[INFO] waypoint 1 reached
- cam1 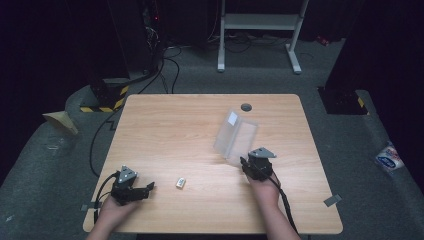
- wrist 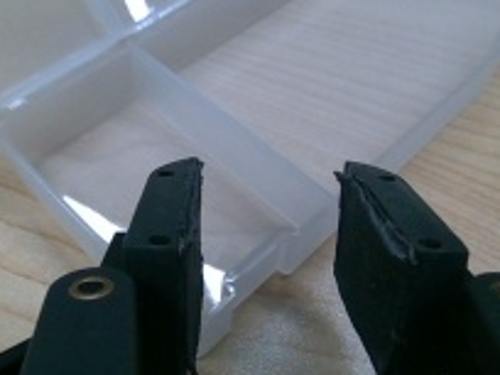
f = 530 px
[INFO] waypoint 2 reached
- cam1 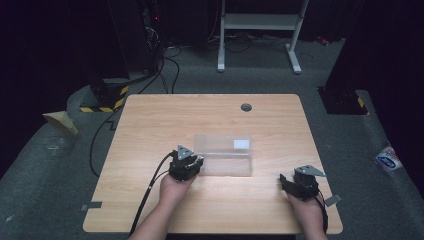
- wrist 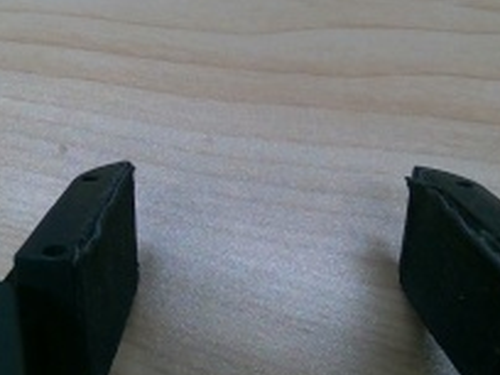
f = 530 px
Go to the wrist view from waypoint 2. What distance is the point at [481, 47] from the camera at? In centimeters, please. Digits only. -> 14.2
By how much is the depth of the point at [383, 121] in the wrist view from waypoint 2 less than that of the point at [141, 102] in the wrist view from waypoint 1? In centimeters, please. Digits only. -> 2.6
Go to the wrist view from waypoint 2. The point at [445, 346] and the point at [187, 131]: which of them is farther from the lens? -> point at [187, 131]
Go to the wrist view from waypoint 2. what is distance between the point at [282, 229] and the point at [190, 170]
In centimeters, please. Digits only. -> 2.5
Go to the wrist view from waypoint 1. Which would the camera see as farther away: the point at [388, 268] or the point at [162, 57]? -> point at [162, 57]
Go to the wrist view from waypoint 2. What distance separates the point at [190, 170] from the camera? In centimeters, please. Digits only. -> 11.9
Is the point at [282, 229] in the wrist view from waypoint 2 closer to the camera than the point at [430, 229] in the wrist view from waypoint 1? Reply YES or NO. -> NO
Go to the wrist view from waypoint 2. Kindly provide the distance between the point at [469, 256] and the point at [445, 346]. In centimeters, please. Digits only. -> 1.6
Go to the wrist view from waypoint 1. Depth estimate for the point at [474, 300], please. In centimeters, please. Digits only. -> 6.9
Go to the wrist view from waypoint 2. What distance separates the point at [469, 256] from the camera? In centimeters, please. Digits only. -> 7.5
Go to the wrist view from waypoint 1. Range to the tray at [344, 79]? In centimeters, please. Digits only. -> 16.3
